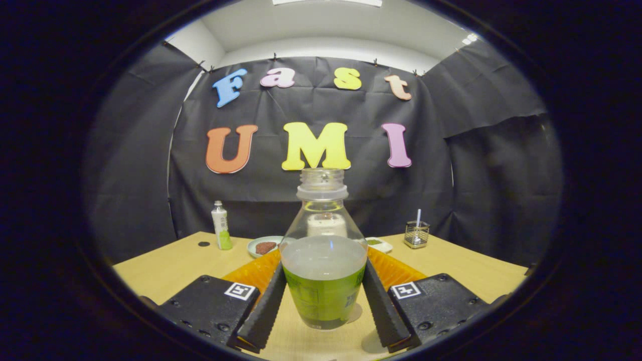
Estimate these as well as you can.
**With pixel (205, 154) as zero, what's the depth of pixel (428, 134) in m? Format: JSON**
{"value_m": 0.160}

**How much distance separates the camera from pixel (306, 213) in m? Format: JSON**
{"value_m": 0.105}

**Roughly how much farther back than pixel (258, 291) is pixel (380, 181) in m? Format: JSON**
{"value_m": 0.726}

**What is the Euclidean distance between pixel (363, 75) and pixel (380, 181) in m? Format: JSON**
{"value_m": 0.880}

